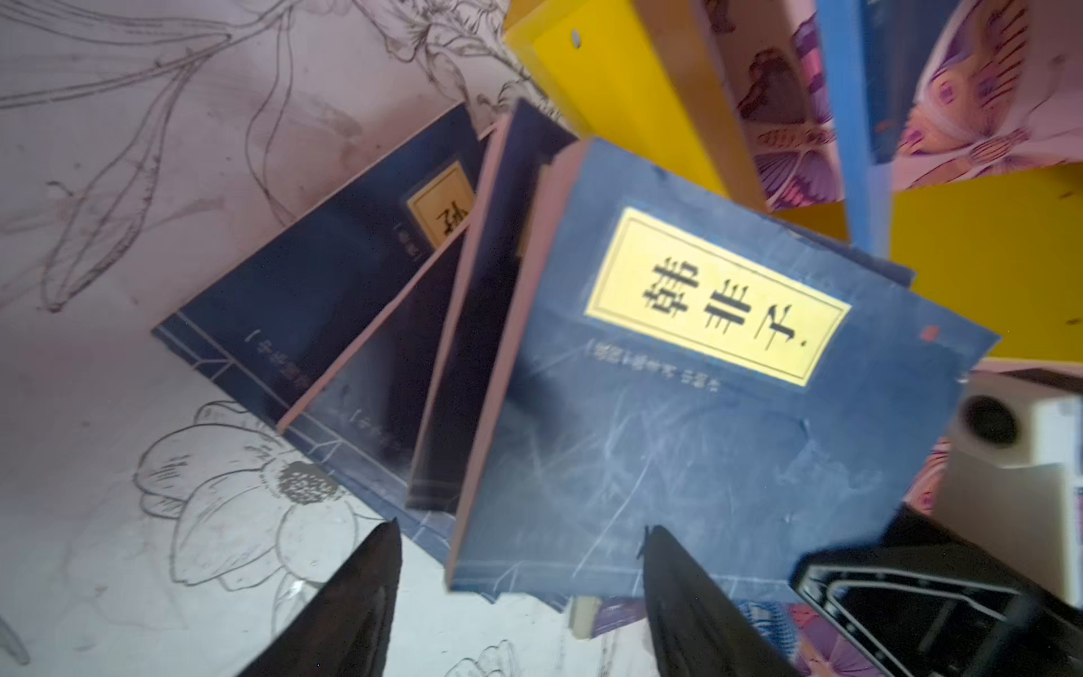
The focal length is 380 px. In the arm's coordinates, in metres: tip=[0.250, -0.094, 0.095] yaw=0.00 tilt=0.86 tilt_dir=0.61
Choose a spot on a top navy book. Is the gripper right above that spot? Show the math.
Top navy book: at (265, 330)
Where the gripper would land: (396, 476)
Error right in the picture: about -0.038 m
Error up in the picture: about 0.051 m
Picture right, in the arm's axes = (cos(yaw), sin(yaw)) = (cos(0.00), sin(0.00)) = (1.000, 0.000)
Picture up, in the arm's axes = (-sin(yaw), cos(yaw)) = (0.000, 1.000)
Move = error right * picture right + error up * picture up = -0.038 * (1.000, 0.000) + 0.051 * (0.000, 1.000) = (-0.038, 0.051) m
New position = tip + move = (0.250, -0.094) + (-0.038, 0.051) = (0.212, -0.043) m
Distance to move = sqrt((-0.038)^2 + 0.051^2) = 0.064 m
Lined up (within 0.02 m)? 0.064 >= 0.02, so no
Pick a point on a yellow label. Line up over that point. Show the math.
Yellow label: at (678, 290)
Where the gripper would land: (396, 476)
Error right in the picture: about 0.040 m
Error up in the picture: about 0.061 m
Picture right, in the arm's axes = (cos(yaw), sin(yaw)) = (cos(0.00), sin(0.00)) = (1.000, 0.000)
Picture up, in the arm's axes = (-sin(yaw), cos(yaw)) = (0.000, 1.000)
Move = error right * picture right + error up * picture up = 0.040 * (1.000, 0.000) + 0.061 * (0.000, 1.000) = (0.040, 0.061) m
New position = tip + move = (0.250, -0.094) + (0.040, 0.061) = (0.290, -0.033) m
Distance to move = sqrt(0.040^2 + 0.061^2) = 0.073 m
Lined up to begin with (within 0.02 m)? 0.073 >= 0.02, so no
